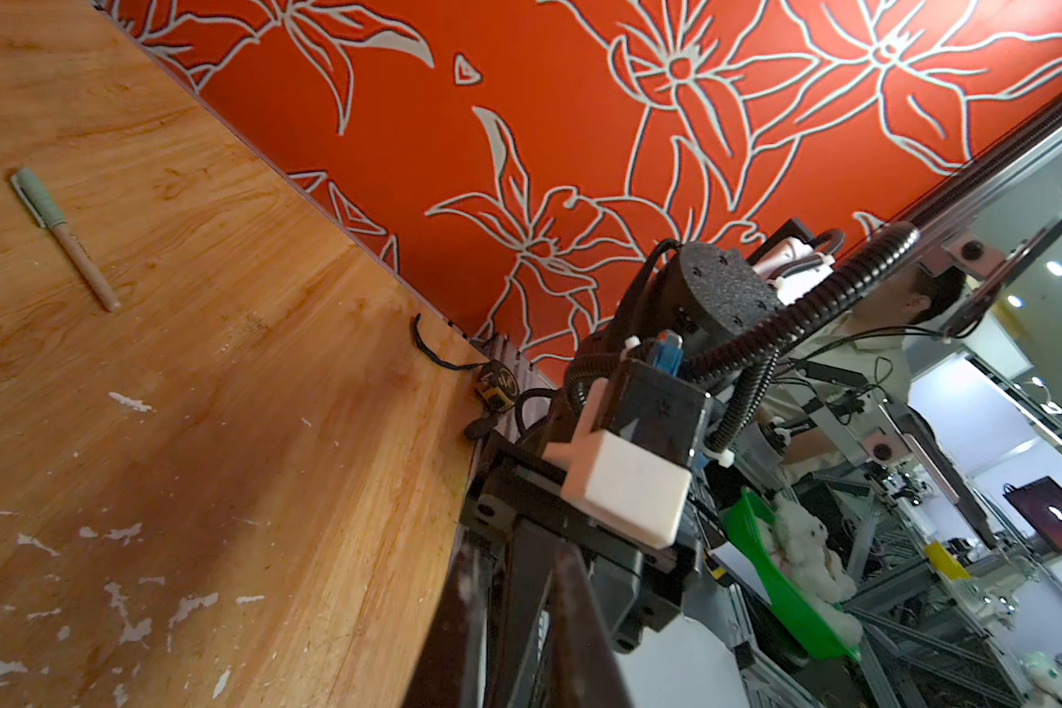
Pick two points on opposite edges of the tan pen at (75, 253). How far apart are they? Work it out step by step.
Actual size: about 13.5 cm
Edges: (17, 171), (116, 310)
Size in the image = sqrt((116 - 17)^2 + (310 - 171)^2) = 171 px
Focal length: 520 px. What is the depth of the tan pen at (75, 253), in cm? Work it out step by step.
Distance from the camera = focal length * actual size / size in the image = 520 * 13.5 / 171 = 41.1 cm
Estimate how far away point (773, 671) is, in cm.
75.6
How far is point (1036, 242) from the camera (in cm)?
56.3
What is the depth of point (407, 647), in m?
0.41
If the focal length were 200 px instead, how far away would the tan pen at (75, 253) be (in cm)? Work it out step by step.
Distance from the camera = focal length * actual size / size in the image = 200 * 13.5 / 171 = 15.8 cm
